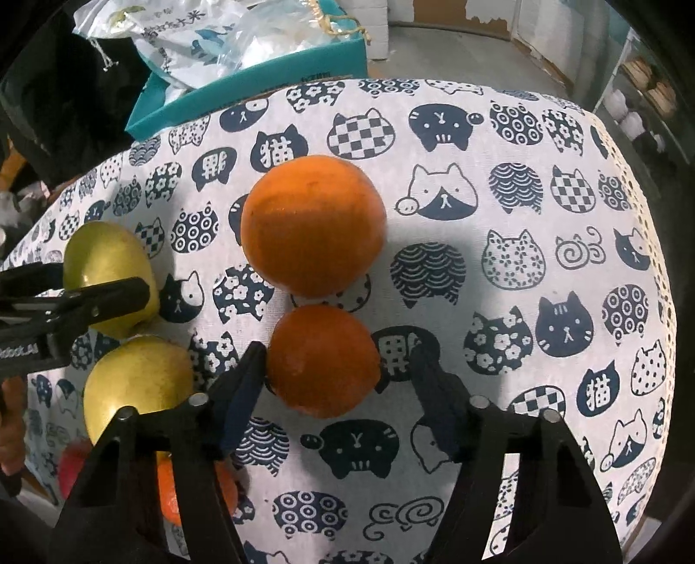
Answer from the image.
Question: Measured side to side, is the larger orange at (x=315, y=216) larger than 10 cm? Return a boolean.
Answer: false

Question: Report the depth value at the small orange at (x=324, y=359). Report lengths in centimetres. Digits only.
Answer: 9.4

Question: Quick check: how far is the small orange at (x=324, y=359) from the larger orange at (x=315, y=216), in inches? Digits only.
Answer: 2.0

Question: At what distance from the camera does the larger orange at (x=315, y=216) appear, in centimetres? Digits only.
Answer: 9.5

